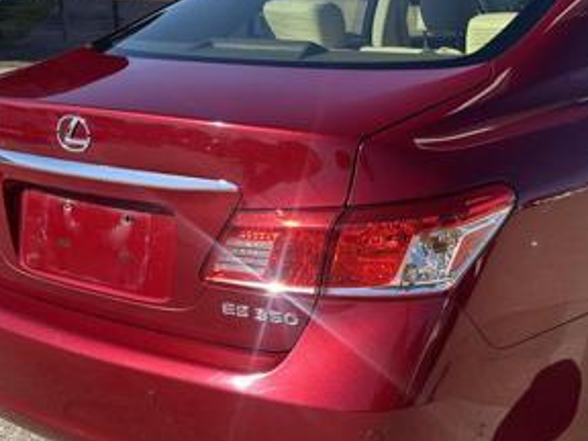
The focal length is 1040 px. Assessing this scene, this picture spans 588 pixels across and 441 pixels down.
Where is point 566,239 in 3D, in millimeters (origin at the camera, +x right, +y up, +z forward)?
(637, -44, 2377)

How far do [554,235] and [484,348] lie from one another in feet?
1.12

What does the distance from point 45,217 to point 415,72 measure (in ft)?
3.12

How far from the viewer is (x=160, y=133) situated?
2.31m

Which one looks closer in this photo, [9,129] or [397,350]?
[397,350]

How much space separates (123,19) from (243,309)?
21.4m

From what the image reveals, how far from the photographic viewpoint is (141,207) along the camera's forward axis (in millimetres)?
2350

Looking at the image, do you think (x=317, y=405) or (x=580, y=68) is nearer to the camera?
(x=317, y=405)

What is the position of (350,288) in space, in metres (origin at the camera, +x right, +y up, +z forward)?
(0.11, -0.14, 2.10)

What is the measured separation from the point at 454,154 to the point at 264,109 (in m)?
0.43

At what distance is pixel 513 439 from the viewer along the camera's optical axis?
7.62ft

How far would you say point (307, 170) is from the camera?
2129mm

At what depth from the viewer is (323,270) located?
2.12 meters

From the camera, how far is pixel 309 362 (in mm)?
2136

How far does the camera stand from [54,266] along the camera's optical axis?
257 centimetres

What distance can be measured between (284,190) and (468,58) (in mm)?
687

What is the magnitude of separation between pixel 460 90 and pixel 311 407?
79cm

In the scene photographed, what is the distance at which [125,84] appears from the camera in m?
2.63

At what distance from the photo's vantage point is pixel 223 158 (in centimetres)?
222

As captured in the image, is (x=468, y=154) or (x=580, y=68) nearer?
(x=468, y=154)

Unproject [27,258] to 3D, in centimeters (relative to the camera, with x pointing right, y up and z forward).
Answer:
(-65, -10, 265)
